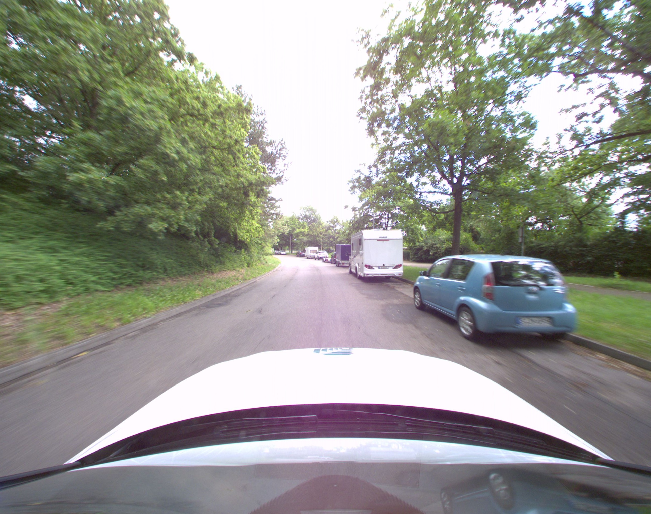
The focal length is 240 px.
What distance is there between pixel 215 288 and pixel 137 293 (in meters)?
3.57

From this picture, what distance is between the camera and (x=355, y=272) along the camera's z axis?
50.6 feet

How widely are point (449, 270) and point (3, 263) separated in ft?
30.5

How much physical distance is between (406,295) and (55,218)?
12124 millimetres

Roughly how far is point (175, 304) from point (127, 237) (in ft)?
17.5

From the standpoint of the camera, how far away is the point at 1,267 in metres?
4.50

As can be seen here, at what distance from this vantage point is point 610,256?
15.2 meters

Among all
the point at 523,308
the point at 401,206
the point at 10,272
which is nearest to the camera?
the point at 523,308

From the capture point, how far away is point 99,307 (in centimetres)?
531

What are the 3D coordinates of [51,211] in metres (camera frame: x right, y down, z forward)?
(-9.08, -1.41, 7.93)

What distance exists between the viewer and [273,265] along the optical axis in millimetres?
24784

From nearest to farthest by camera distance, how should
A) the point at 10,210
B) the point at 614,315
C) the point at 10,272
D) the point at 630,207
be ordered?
the point at 10,272 → the point at 614,315 → the point at 10,210 → the point at 630,207

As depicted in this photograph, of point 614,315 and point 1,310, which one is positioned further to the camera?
point 614,315

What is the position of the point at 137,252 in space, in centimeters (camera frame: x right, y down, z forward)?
(-640, -9, 809)

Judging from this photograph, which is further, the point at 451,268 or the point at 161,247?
the point at 161,247

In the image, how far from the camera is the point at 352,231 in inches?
1060

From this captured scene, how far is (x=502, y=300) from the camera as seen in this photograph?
13.2ft

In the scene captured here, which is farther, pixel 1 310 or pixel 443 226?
pixel 443 226

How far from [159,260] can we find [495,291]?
1000 cm

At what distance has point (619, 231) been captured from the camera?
15.2 meters

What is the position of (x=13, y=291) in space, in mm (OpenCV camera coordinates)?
(-5832, 648, 4484)

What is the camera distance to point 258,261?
2232 cm

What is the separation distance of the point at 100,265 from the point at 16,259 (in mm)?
1583
